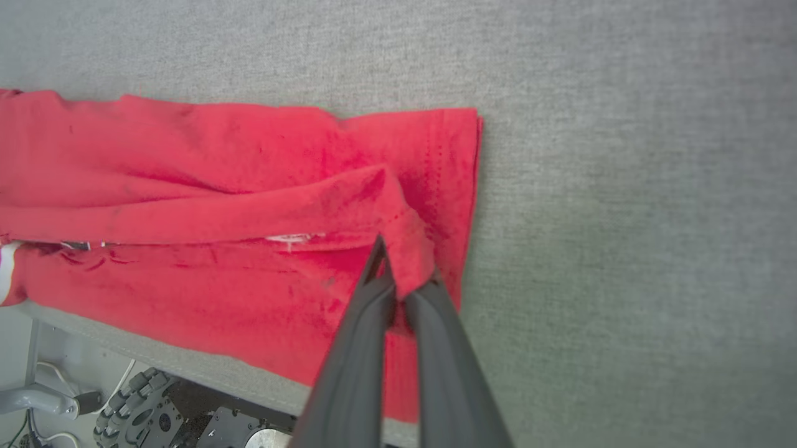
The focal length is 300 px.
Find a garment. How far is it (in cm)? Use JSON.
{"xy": [225, 203], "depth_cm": 13.5}
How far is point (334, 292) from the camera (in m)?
0.127
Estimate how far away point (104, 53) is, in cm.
19.9
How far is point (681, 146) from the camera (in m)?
0.098
